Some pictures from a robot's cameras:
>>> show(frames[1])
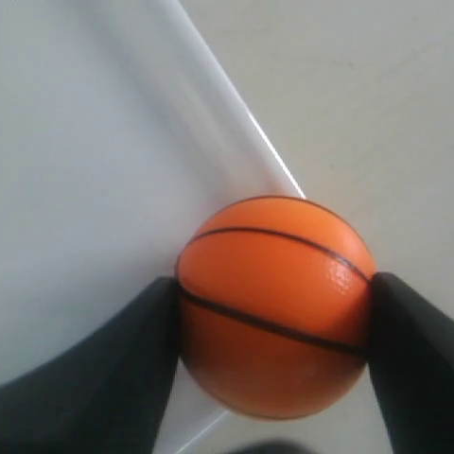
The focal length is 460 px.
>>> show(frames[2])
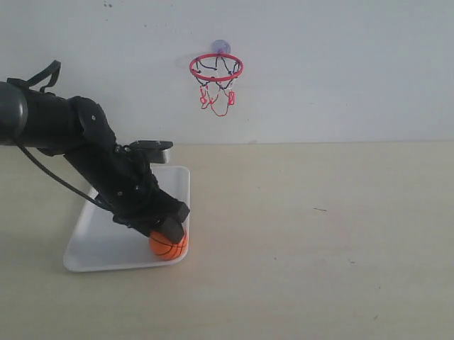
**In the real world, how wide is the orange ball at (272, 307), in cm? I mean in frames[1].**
4.4 centimeters

